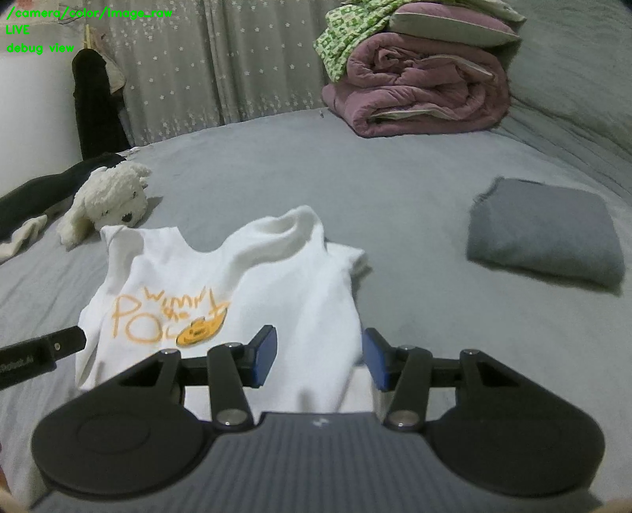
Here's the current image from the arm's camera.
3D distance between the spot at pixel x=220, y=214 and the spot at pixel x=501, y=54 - 89.6 cm
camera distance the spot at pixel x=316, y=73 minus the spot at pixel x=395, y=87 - 118.3 cm
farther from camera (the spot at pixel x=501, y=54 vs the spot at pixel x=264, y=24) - The spot at pixel x=264, y=24
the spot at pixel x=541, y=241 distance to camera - 23.0 cm
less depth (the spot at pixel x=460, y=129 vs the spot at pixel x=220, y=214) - The spot at pixel x=220, y=214
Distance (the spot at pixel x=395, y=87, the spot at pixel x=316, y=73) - 151.9 cm
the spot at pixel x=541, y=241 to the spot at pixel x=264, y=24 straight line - 222.6 cm
